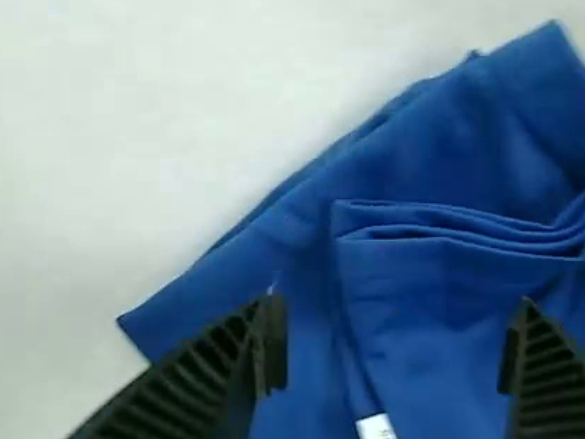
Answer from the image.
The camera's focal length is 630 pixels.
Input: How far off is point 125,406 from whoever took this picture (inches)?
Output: About 3.8 inches
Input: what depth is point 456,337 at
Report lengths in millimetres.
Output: About 222 millimetres
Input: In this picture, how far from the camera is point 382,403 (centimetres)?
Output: About 22.1 centimetres
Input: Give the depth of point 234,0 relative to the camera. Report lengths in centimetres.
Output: About 23.0 centimetres
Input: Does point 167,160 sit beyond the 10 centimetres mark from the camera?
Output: Yes
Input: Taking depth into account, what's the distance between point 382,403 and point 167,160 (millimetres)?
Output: About 118 millimetres
